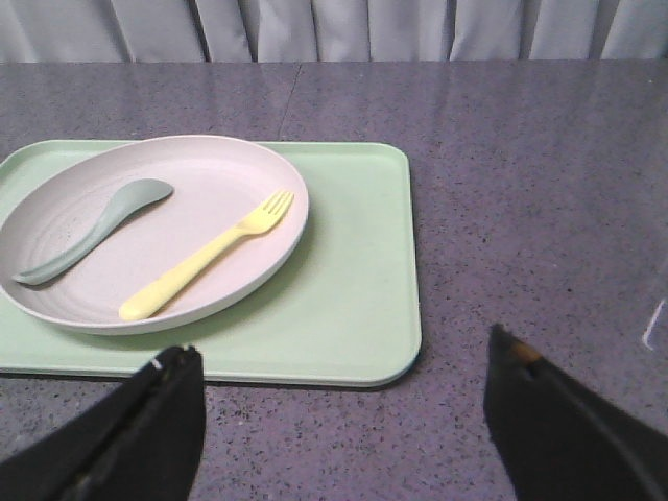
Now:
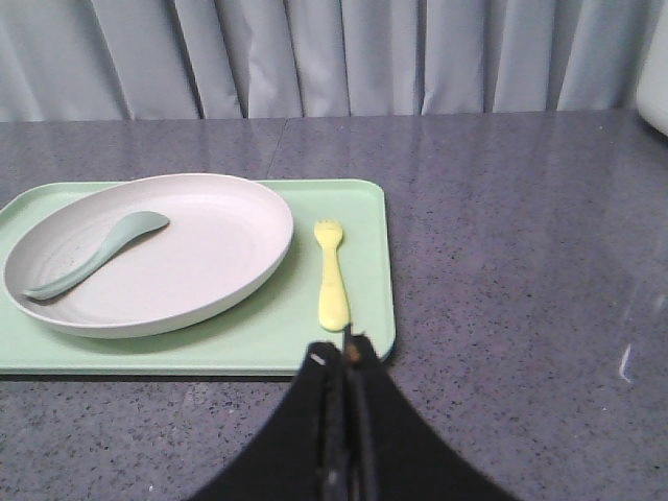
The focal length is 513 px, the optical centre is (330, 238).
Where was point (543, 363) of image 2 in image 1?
[585, 376]
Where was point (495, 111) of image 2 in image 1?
[532, 58]
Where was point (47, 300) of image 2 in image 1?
[41, 284]
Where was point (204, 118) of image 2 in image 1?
[210, 61]
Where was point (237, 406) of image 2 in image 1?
[247, 417]
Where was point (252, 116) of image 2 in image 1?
[262, 60]
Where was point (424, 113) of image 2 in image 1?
[452, 59]
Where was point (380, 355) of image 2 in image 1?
[405, 365]
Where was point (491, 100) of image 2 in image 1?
[528, 45]
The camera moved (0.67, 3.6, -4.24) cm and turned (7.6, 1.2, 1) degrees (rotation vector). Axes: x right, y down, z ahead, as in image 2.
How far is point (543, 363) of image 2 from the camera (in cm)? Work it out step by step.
Match in image 1: (585, 376)
Lens distortion: small
Without the rotation = (585, 376) rotated by (-7.6, -1.2, -1) degrees = (586, 446)
Disparity in y = 446 - 363 = 83 px
Pixels from centre = 446 - 238 = 208 px
Depth = (focal length × move down - pixels from centre × move ahead) / disparity = (513 × 3.6 - 208 × (-4.24)) / 83 = (1846.8 - (-881.92)) / 83 = 2728.72 / 83 = 32.9 cm
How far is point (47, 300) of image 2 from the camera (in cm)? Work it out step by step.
Match in image 1: (41, 284)
Lens distortion: small
Without the rotation = (41, 284) rotated by (-7.6, -1.2, -1) degrees = (22, 360)
Disparity in y = 360 - 300 = 60 px
Pixels from centre = 360 - 238 = 122 px
Depth = (focal length × move down - pixels from centre × move ahead) / disparity = (513 × 3.6 - 122 × (-4.24)) / 60 = (1846.8 - (-517.28)) / 60 = 2364.08 / 60 = 39.4 cm
